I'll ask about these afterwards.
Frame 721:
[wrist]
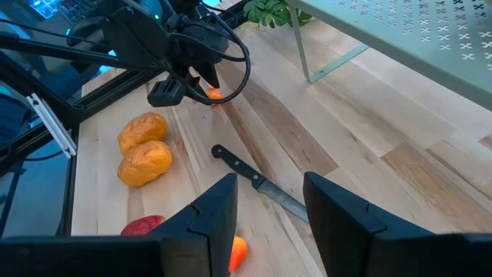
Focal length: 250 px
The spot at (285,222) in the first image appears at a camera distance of 294 mm.
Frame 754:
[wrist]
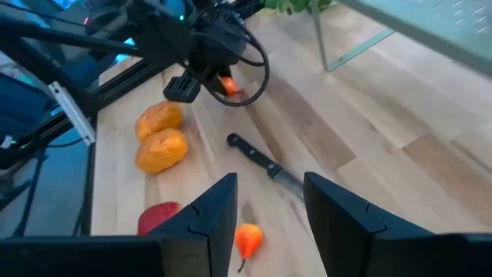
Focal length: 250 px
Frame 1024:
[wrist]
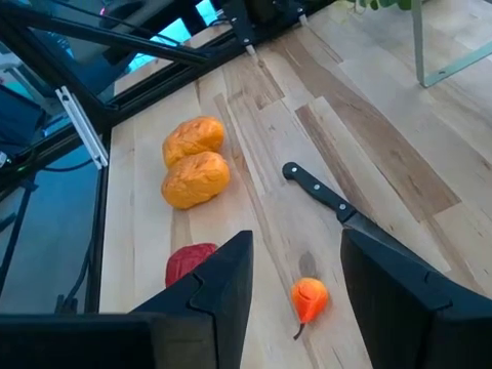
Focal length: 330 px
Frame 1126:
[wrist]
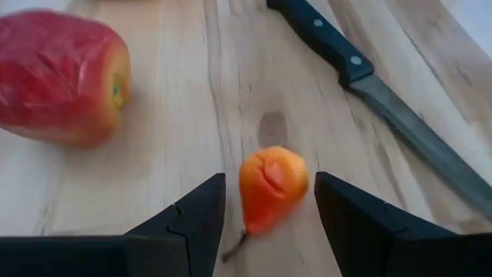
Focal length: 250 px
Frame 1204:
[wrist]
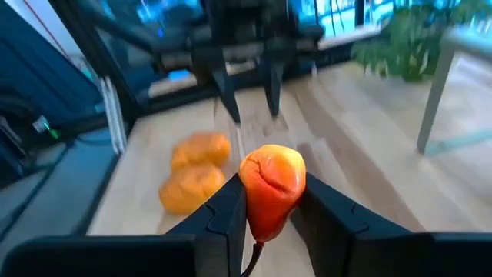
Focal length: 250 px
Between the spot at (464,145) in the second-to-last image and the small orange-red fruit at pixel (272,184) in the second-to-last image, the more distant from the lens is the spot at (464,145) in the second-to-last image.
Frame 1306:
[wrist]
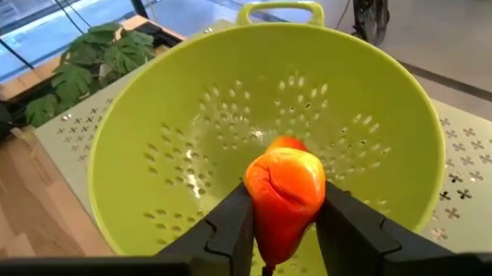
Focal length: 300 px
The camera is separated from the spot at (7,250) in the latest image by 376 mm.
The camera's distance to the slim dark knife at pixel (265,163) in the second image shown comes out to 337 mm.
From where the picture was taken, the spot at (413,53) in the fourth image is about 170 mm away.
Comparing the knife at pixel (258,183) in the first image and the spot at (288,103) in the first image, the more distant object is the spot at (288,103) in the first image.
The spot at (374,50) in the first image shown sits 407 mm from the camera.
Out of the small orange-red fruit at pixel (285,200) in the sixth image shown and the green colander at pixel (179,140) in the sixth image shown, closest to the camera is the small orange-red fruit.
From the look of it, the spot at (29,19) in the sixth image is 3089 mm from the camera.
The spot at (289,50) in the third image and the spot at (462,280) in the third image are 443 mm apart.
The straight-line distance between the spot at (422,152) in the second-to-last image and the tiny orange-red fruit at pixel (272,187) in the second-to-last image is 310 mm.
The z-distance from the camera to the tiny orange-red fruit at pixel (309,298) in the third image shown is 276 mm.
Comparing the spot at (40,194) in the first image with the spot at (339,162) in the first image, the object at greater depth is the spot at (40,194) in the first image.
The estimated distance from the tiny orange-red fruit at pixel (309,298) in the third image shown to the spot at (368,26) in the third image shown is 430 mm.
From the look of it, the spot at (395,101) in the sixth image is 148 mm from the camera.
